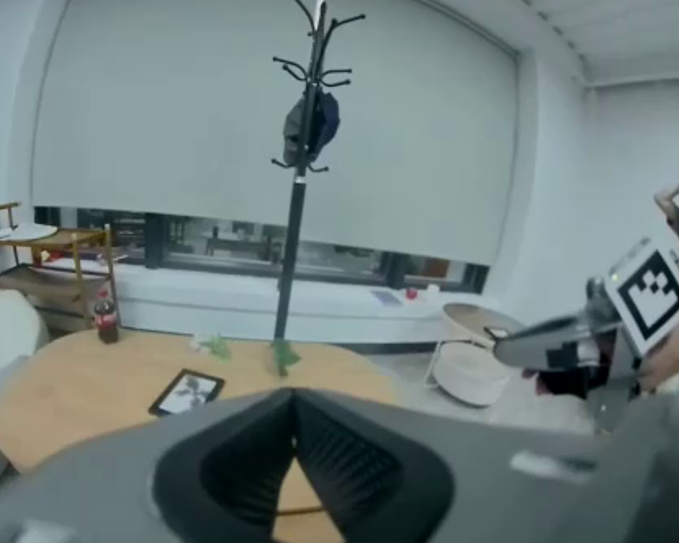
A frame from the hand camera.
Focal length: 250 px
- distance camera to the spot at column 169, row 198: 3.5 ft
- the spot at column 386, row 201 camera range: 4.9 ft
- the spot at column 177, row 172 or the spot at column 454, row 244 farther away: the spot at column 454, row 244
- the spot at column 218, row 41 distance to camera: 2.9 ft
